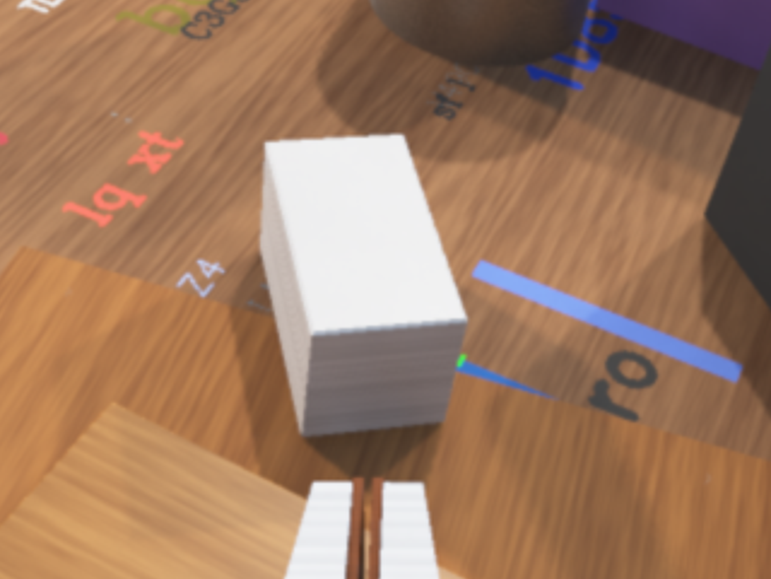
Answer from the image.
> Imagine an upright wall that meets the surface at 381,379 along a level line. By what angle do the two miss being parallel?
0 deg.
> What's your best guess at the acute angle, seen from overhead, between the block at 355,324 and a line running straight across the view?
78 deg.
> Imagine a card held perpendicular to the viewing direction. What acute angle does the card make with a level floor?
45 deg.
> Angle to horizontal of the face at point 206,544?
0 deg.
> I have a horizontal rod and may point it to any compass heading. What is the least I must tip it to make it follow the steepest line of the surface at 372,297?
0 deg.
